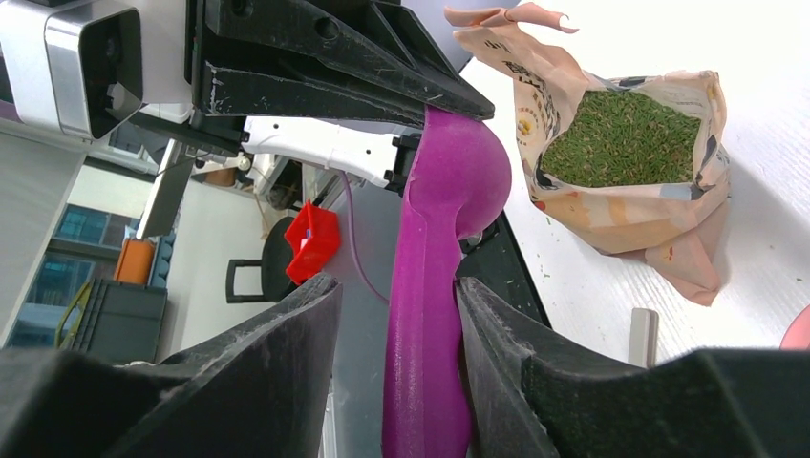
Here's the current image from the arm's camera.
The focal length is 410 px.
The scoop at <459, 178> lies ahead of the gripper tips, along the gripper axis, by 1.3 in.
The distance separating the tan paper bag at <650, 223> from the fingertips is 10.7 in.
The sideways correction needed to align the end effector with the scoop at <459, 178> is 1.0 in right.
